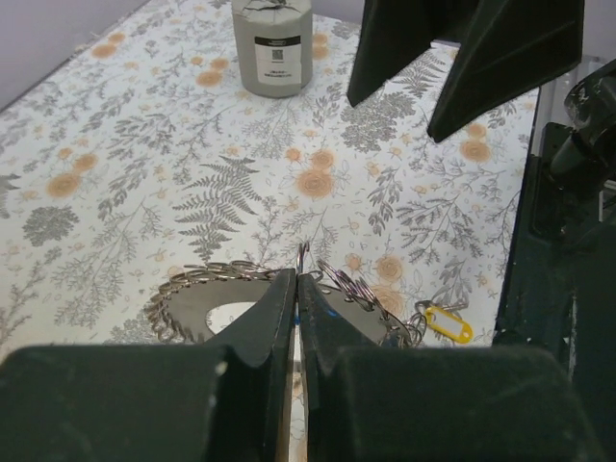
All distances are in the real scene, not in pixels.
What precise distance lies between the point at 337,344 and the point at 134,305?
0.356 meters

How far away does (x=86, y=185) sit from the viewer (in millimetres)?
469

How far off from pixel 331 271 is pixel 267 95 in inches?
11.83

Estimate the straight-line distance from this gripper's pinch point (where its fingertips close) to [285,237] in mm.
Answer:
278

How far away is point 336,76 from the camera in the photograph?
586mm

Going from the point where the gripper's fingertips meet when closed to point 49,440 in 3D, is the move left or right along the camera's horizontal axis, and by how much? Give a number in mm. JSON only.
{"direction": "left", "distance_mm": 18}

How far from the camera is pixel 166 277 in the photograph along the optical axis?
1.313 ft

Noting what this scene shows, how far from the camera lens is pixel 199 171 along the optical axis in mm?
480

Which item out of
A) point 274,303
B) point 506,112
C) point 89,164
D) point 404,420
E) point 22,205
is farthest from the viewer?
point 506,112

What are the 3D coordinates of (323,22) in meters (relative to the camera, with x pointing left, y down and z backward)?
(-0.042, -0.381, -0.673)

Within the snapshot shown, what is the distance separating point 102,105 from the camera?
0.552 m

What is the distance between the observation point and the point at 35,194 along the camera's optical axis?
461 millimetres

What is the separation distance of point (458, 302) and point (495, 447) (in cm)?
38.7

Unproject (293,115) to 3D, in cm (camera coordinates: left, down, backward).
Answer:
(1.0, -17.0, -53.7)

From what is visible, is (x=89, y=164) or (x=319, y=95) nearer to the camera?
(x=89, y=164)

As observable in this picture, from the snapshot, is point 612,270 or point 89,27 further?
point 89,27

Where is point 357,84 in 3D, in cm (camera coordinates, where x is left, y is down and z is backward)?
(-3.8, -10.0, -25.0)

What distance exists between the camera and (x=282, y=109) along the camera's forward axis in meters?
0.544

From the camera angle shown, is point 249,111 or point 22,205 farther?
point 249,111

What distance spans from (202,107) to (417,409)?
0.574m

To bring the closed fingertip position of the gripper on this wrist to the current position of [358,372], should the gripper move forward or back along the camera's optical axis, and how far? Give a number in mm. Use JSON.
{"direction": "back", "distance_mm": 117}

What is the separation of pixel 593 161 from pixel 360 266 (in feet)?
0.920

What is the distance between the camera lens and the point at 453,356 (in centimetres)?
3.3

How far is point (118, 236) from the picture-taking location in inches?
16.86

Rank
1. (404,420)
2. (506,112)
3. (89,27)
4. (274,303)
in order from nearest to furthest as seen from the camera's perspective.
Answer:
(404,420), (274,303), (506,112), (89,27)

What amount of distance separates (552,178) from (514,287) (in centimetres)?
16.7

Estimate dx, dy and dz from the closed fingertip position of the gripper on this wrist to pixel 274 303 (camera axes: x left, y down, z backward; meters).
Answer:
(0.006, 0.001, 0.044)
